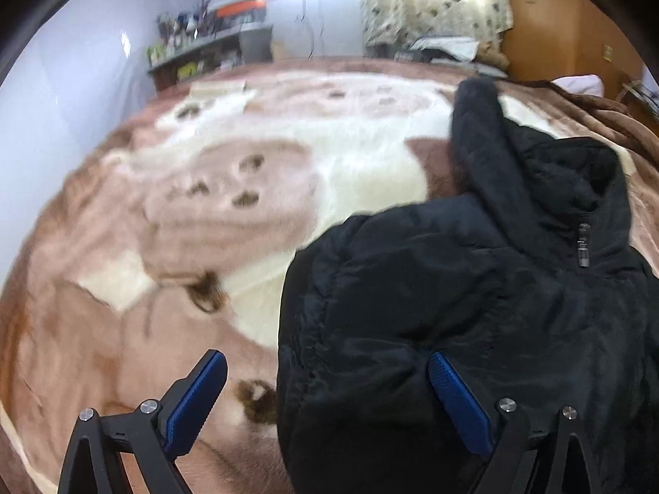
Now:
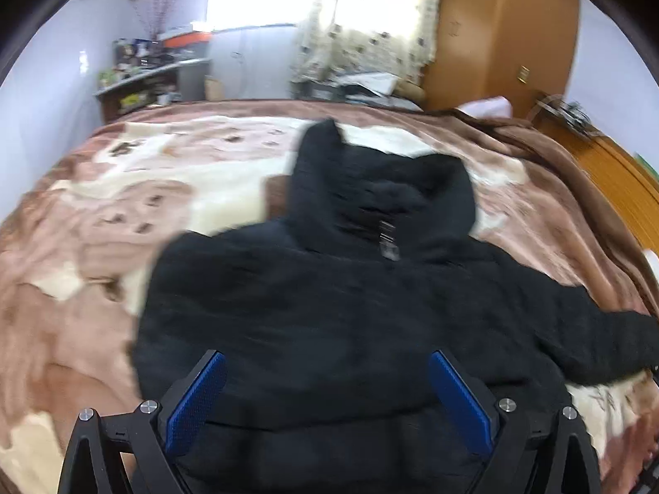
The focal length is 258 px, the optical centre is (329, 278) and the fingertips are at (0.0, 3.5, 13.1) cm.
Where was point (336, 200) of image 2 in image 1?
[528, 184]
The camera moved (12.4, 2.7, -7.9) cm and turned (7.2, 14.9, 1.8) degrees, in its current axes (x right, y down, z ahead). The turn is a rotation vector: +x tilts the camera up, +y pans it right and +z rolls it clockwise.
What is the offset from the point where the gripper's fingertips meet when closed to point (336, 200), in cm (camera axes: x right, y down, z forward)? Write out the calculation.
In image 1: (528, 184)
Lens distortion: too large to triangulate
Estimated depth ~ 30.5 cm
Right of the camera ~ 0.9 cm
Down from the camera ~ -9.5 cm
From the fingertips = (right, down, depth) - fingertips = (0.9, -9.5, 30.5) - (0.0, 3.5, 13.1) = (0.9, -13.0, 17.4) cm
Between the fingers? no
